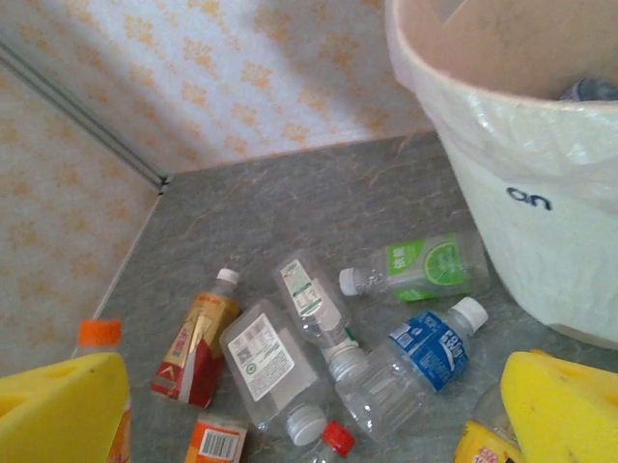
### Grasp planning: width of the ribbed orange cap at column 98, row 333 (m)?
Roughly 0.021 metres.

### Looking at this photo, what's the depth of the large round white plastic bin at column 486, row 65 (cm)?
Looks like 32.1 centimetres.

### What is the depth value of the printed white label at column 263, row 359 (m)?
Roughly 0.428 metres.

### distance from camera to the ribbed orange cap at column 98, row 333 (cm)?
Roughly 30.2 centimetres.

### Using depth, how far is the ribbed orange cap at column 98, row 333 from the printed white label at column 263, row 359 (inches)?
My estimate is 7.2 inches.

